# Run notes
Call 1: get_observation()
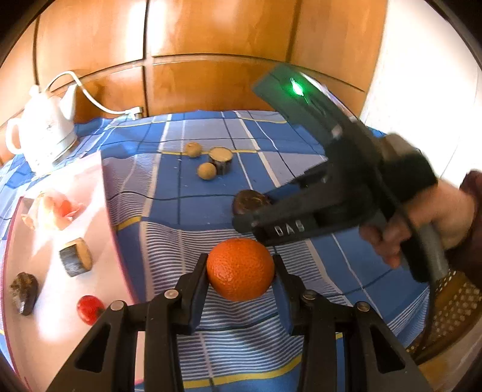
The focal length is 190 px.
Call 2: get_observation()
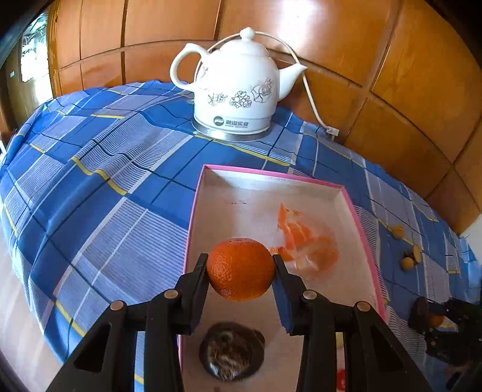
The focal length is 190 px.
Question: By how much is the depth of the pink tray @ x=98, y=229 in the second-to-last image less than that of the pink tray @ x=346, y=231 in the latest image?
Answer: 1.7 inches

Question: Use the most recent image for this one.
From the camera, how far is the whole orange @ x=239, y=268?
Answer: approx. 3.7 inches

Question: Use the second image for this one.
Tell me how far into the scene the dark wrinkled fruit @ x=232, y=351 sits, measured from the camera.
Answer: approx. 3.9 inches

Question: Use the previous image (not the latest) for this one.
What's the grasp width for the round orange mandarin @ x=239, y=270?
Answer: approx. 1.5 inches

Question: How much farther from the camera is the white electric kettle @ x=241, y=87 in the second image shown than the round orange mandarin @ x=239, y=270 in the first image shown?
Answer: 5.2 inches

